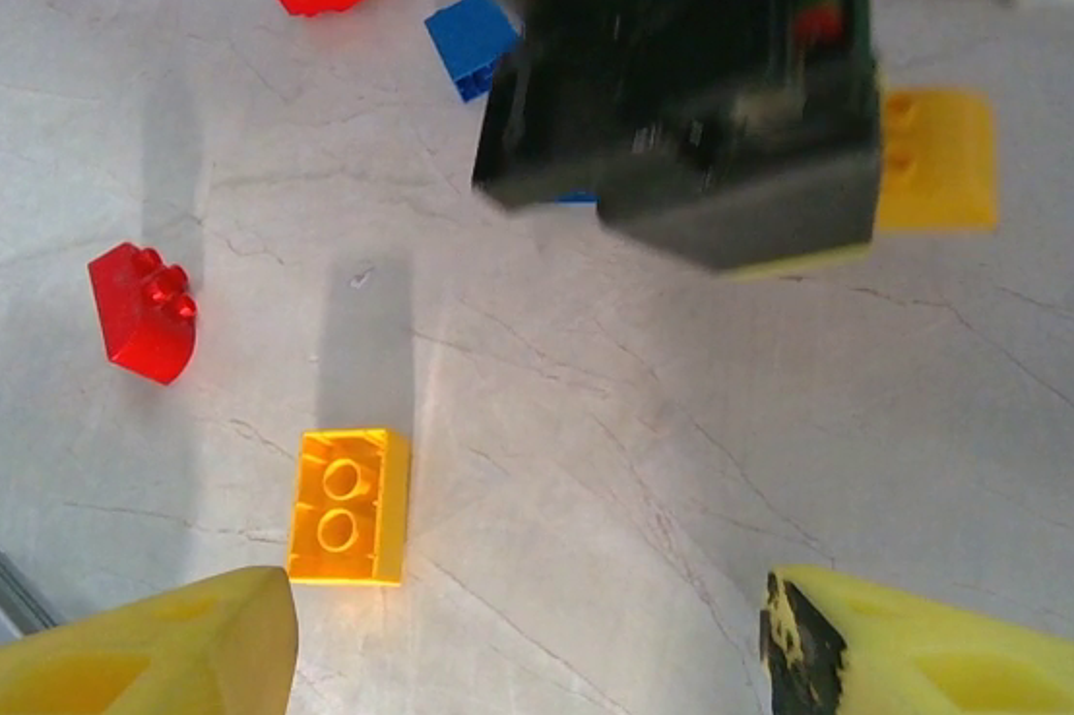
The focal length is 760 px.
(1) Any idea how wide the yellow lego near 349,524 is?
(A) 9 mm
(B) 18 mm
(C) 5 mm
(D) 36 mm
Solution: (D) 36 mm
(2) What's the depth to the yellow lego near 349,524?
(A) 358 mm
(B) 241 mm
Solution: (B) 241 mm
